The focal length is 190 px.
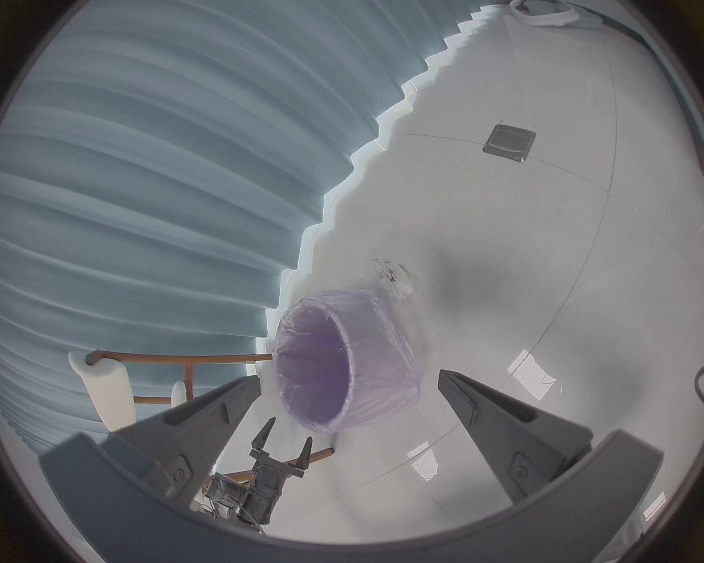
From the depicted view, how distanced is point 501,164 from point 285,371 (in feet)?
2.283

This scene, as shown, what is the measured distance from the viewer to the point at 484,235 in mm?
376

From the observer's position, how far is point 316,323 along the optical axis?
1.226 ft

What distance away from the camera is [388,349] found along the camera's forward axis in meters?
0.278

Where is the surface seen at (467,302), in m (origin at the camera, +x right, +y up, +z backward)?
(0.248, -0.045, -0.379)

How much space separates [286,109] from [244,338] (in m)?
0.988

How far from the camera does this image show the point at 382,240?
568 millimetres

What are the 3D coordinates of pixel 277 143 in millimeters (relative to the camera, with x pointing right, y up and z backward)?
(-240, 444, -522)

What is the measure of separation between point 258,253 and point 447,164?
2.204 feet

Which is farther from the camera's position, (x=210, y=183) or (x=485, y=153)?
(x=210, y=183)

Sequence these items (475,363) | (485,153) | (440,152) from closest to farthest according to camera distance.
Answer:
1. (475,363)
2. (485,153)
3. (440,152)

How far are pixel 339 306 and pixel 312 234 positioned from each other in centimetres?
58.4

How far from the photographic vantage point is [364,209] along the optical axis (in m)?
0.645

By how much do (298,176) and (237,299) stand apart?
522 mm

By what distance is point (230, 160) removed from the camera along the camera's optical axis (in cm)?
46.2

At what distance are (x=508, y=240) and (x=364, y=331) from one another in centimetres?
35.9

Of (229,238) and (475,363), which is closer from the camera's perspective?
(475,363)

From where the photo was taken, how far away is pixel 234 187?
20.58 inches

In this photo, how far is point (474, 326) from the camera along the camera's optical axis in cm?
35.8

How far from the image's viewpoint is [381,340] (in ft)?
0.919

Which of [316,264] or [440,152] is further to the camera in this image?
[316,264]

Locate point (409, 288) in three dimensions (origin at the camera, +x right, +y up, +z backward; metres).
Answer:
(0.137, -0.017, -0.448)

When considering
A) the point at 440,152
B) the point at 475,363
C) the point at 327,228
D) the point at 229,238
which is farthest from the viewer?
the point at 327,228
